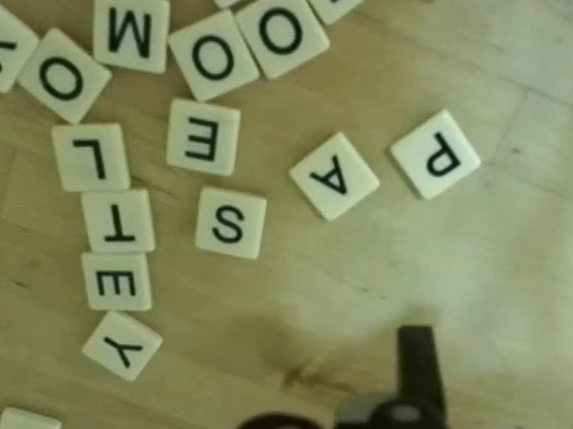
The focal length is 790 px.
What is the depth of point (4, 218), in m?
0.232
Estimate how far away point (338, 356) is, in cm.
24.8
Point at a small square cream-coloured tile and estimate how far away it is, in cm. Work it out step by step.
Pixel: (432, 153)
Endpoints: (406, 175), (464, 136)
Size in pixels = √((464 - 406)² + (175 - 136)²) = 70 px
Physical size ≈ 1.9 cm
Distance = focal length · physical size / size in pixels = 790 · 1.9 / 70 = 21.4 cm
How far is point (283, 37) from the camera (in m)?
0.204
